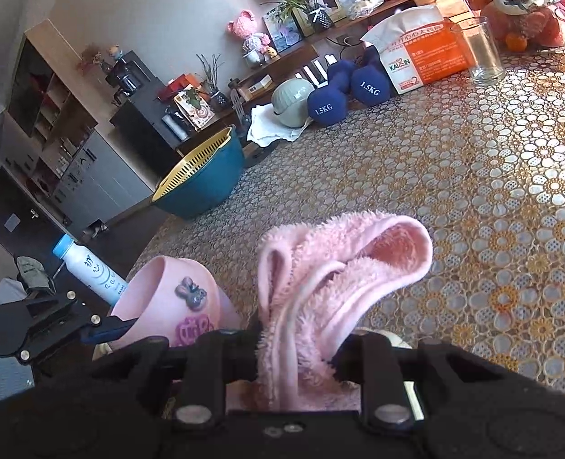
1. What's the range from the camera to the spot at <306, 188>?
41.6 cm
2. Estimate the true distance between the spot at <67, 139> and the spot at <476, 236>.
405.5 cm
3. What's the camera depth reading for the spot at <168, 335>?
21.0 cm
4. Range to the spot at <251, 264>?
36.8 cm
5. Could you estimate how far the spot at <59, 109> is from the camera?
280.8 cm
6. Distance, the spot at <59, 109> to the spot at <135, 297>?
362.9 cm
